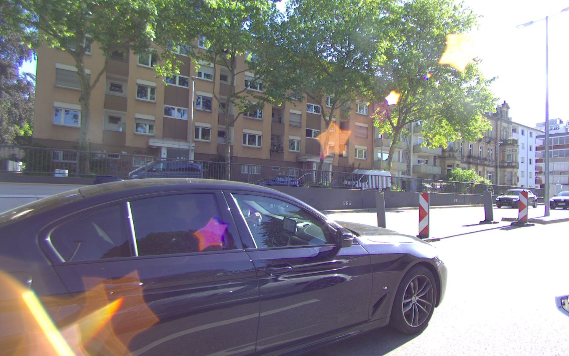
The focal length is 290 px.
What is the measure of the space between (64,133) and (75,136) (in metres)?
0.74

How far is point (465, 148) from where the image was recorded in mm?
49789

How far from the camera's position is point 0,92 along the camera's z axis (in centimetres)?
2989

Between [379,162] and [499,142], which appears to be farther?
[499,142]

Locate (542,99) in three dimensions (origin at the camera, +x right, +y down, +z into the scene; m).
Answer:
(11.46, -3.47, 13.05)

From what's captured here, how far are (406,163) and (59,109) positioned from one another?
131ft

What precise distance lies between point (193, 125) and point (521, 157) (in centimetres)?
6629

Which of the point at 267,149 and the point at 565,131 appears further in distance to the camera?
the point at 565,131

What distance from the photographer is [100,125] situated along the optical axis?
2286 centimetres

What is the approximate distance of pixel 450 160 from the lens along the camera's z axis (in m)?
44.2

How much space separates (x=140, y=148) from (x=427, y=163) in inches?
1533

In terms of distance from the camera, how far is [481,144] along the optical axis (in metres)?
52.4

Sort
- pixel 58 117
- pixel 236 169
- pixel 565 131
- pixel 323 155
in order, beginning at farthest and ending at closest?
pixel 565 131
pixel 323 155
pixel 236 169
pixel 58 117

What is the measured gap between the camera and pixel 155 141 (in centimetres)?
2309

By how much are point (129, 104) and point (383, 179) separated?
24.6 m

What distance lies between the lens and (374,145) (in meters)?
38.3

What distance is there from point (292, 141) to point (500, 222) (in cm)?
2516

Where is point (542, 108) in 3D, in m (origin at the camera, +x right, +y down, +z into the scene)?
(11.42, -3.08, 13.03)

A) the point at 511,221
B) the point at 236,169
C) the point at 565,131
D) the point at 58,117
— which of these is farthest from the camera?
the point at 565,131

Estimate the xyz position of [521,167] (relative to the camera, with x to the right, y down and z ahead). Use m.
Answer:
(48.50, -2.57, 60.28)

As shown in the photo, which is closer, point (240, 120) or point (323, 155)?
point (240, 120)

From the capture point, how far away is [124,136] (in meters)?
23.7

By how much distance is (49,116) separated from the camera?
21338 millimetres
